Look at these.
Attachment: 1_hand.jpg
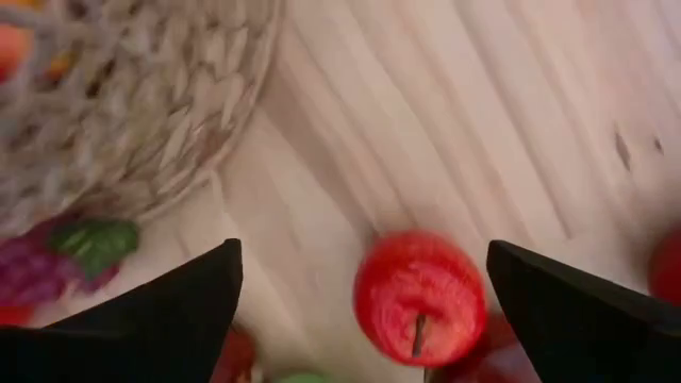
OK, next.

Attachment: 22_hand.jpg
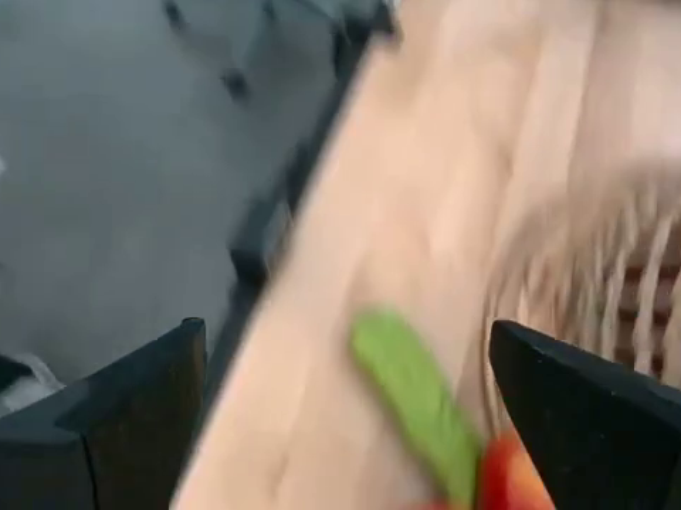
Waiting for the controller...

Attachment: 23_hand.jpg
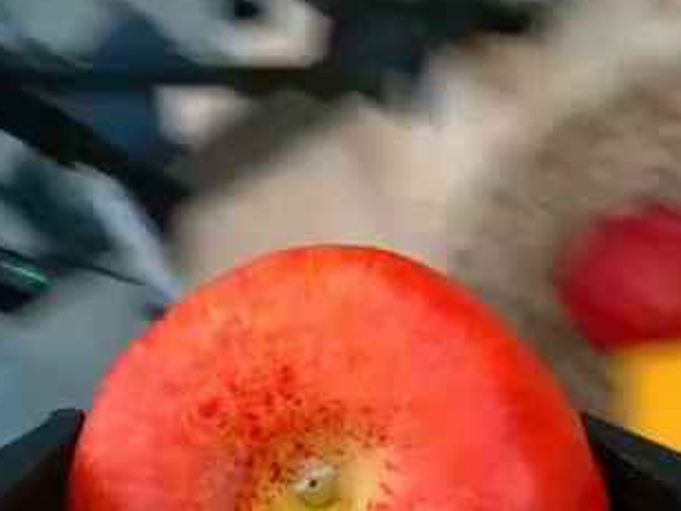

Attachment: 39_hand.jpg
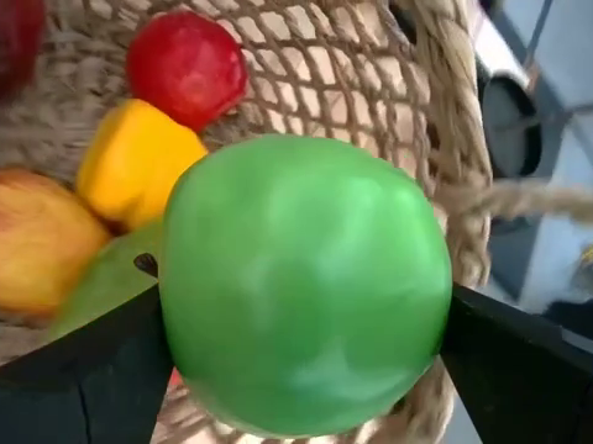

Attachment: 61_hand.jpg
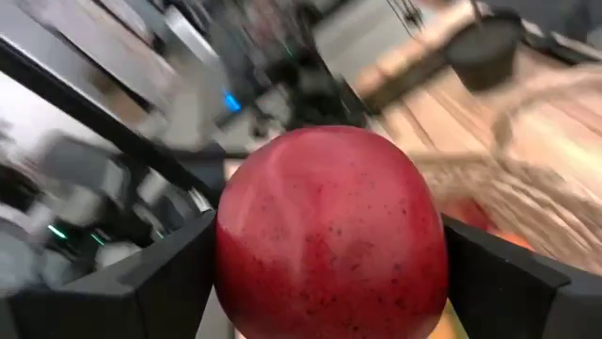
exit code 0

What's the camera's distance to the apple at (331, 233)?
74 mm
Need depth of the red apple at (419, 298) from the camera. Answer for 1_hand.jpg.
188 mm
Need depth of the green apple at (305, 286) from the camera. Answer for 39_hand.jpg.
76 mm
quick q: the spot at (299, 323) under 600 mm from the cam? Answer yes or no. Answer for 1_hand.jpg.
Yes
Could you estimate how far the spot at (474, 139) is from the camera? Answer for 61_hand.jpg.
524 mm
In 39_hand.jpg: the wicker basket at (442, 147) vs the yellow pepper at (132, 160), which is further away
The yellow pepper
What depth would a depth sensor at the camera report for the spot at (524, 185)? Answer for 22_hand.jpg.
386 mm
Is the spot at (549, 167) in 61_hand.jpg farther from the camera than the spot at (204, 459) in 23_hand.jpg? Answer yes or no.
Yes
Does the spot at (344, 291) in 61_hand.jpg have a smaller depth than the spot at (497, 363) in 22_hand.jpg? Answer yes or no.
Yes
